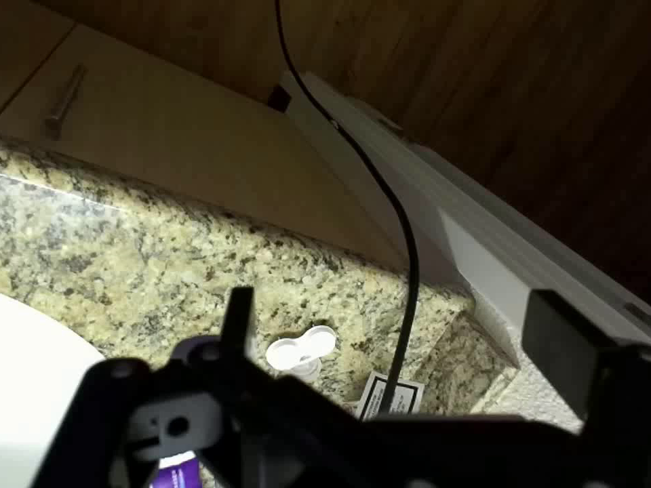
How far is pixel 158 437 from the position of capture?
11.0 centimetres

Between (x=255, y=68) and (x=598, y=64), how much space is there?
0.996 m

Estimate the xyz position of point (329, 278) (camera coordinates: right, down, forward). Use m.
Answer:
(0.003, 0.029, 0.417)

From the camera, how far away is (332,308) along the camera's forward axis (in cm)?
43.3

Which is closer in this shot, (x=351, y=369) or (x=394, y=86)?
(x=351, y=369)

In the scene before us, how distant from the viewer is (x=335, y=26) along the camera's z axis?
1.196 m

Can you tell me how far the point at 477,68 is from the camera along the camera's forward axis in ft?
4.465

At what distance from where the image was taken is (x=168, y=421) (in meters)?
0.111

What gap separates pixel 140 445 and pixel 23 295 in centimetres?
30.3

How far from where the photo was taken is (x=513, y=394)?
1.394 ft

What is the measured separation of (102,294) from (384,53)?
108.5 cm

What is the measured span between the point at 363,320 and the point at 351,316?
13 millimetres

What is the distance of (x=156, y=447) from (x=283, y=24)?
3.903 ft

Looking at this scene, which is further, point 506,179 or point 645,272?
point 645,272

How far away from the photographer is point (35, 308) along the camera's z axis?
0.355 metres

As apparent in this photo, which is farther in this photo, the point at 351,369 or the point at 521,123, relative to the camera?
the point at 521,123

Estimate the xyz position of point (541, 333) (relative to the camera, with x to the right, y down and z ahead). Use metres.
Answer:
(0.065, 0.027, 0.154)

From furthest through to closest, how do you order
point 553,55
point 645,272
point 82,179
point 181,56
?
point 645,272, point 553,55, point 181,56, point 82,179

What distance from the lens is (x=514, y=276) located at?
0.430 meters

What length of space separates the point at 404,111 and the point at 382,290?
39.95 inches

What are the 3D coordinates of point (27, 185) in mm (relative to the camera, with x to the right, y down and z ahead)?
(-191, -38, 311)

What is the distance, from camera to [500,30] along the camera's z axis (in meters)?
1.329

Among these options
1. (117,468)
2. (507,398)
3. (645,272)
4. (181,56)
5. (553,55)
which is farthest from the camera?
(645,272)
